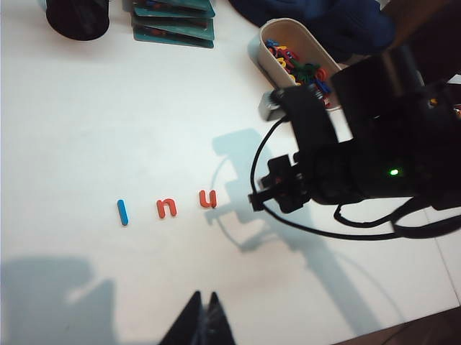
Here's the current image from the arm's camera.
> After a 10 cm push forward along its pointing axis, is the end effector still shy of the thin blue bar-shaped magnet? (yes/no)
yes
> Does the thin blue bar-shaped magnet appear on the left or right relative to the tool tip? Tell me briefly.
left
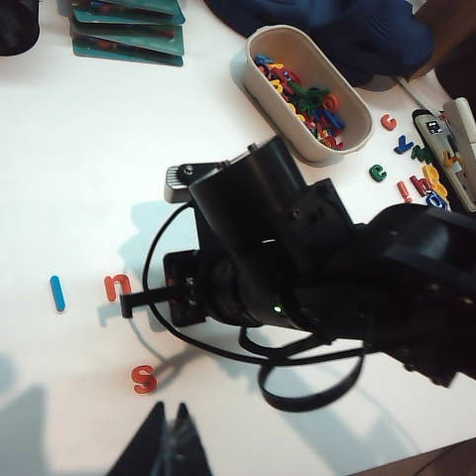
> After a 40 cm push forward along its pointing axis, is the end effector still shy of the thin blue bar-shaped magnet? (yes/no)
no
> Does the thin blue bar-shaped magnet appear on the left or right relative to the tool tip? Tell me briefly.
left
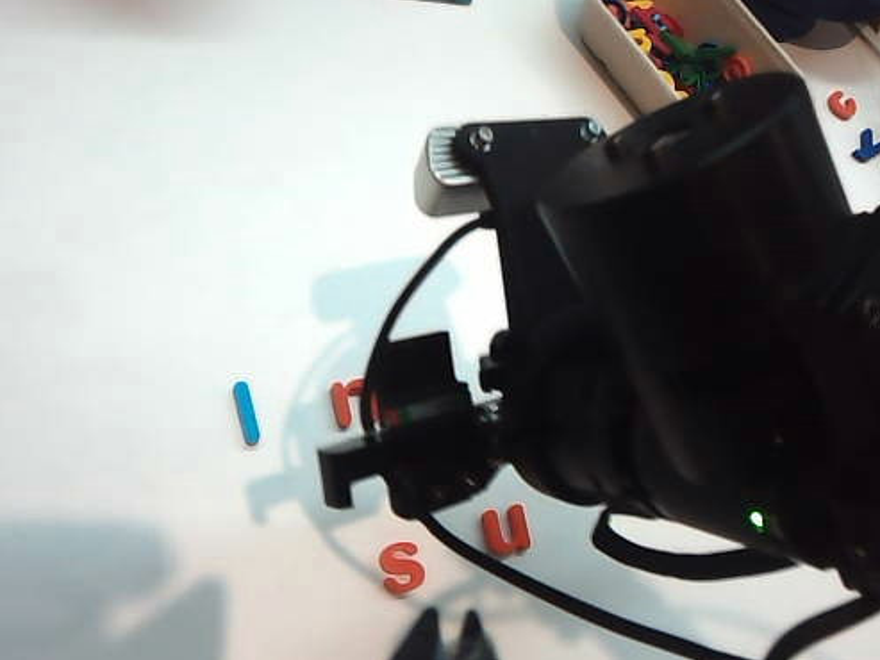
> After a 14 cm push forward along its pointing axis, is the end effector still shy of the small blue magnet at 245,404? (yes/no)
yes
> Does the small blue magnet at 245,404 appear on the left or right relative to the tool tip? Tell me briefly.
left
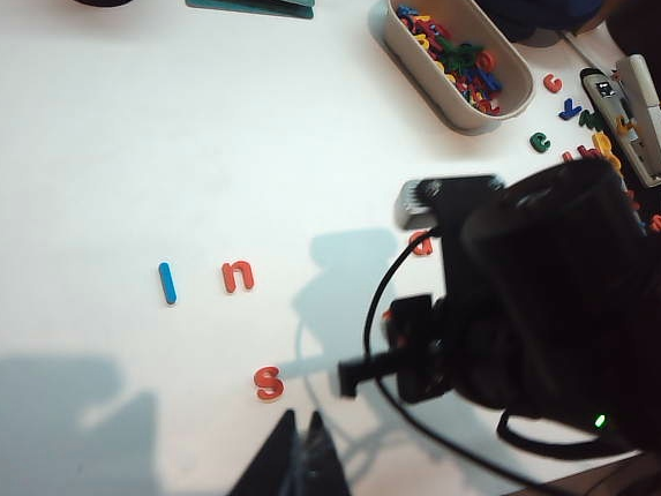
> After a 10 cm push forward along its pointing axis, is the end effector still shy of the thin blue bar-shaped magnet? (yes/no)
yes
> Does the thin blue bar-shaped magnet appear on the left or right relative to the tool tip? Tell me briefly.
left
